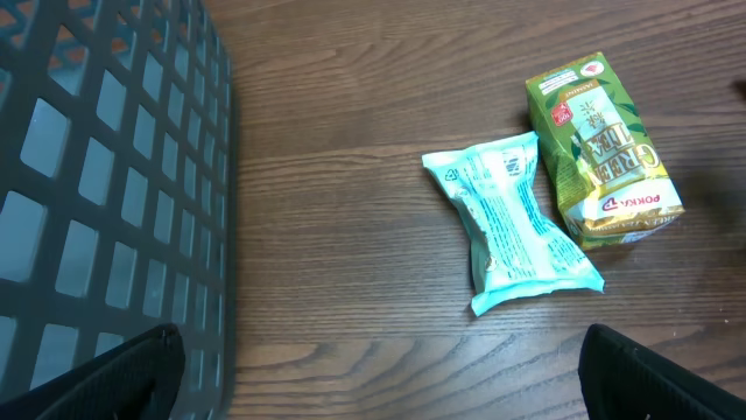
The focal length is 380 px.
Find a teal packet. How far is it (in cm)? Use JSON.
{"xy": [529, 263], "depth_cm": 23.7}
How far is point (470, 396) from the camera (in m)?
0.24
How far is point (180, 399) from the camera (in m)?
0.09
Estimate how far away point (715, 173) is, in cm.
27.7
